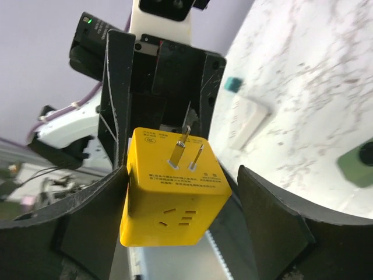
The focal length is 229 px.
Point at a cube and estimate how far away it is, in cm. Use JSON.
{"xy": [172, 187], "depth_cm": 12.8}
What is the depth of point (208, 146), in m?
0.17
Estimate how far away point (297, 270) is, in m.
0.07
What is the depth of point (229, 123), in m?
0.67
